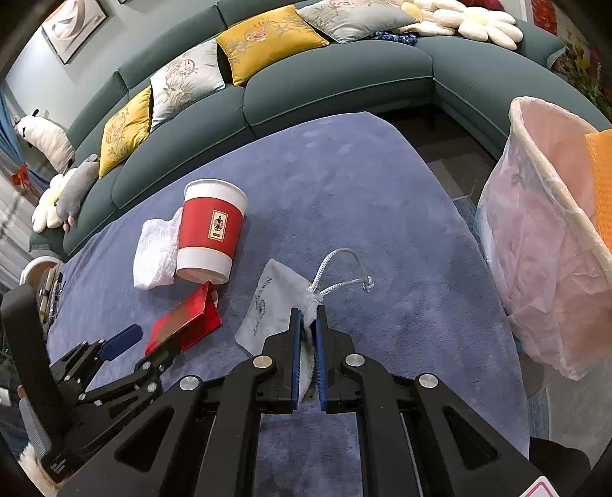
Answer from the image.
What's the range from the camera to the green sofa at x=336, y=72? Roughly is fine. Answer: The depth is 58 centimeters.
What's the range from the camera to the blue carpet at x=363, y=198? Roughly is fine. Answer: The depth is 21 centimeters.
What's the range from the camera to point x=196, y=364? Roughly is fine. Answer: The depth is 18 centimeters.
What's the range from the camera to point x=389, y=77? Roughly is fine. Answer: The depth is 57 centimeters.
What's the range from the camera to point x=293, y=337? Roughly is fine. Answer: The depth is 9 centimeters.
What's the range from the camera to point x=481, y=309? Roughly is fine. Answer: The depth is 13 centimeters.
